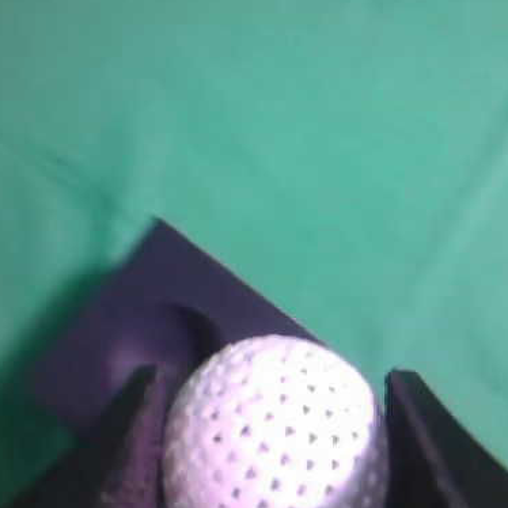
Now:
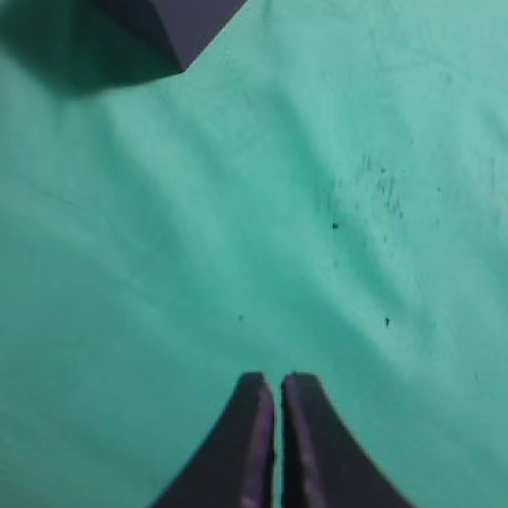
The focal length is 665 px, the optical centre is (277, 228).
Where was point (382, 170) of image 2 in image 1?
out of view
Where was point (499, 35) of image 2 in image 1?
out of view
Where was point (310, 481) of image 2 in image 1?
on the gripper
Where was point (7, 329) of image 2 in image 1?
out of view
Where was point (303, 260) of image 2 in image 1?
out of view
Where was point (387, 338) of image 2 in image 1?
out of view
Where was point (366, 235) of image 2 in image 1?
out of view
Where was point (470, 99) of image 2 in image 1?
out of view
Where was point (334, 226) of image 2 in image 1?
out of view
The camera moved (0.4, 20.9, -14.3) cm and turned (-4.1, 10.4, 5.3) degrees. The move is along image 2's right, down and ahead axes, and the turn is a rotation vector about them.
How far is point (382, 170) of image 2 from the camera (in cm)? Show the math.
In image 1: out of view, so can't triangulate
Depth ≈ 42.9 cm
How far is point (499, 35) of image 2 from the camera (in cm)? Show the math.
In image 1: out of view, so can't triangulate
Depth ≈ 45.0 cm
